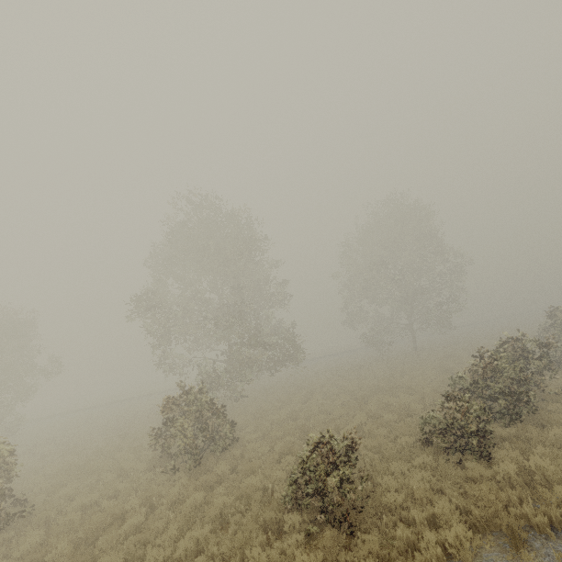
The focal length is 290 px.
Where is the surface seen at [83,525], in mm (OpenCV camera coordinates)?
(-6019, 7455, 8940)

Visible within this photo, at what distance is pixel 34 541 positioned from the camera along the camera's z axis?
8.33 meters

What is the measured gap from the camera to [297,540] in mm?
7097

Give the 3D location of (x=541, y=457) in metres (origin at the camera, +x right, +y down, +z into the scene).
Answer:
(7.30, 4.96, 8.19)

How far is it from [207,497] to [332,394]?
13483 millimetres

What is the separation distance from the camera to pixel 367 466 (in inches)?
360

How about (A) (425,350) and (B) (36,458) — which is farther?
(A) (425,350)

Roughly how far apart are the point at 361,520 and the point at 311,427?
307 inches

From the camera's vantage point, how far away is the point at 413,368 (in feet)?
82.7

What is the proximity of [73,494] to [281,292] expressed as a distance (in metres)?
22.4

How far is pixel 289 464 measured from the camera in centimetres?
1064

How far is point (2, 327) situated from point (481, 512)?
33474 millimetres

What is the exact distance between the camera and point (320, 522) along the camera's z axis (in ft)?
22.0

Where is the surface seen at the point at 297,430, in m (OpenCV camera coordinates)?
(0.84, 7.31, 14.35)

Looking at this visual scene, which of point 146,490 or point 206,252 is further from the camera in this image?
point 206,252

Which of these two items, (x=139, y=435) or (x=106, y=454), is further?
(x=139, y=435)

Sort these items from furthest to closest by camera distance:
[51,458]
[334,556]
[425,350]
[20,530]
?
[425,350] > [51,458] > [20,530] > [334,556]

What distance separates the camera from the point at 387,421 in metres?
13.2

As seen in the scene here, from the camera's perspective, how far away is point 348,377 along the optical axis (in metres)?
25.2

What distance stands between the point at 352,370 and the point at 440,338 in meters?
23.4

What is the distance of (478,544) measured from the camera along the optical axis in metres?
5.81

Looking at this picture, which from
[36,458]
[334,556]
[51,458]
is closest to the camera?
[334,556]
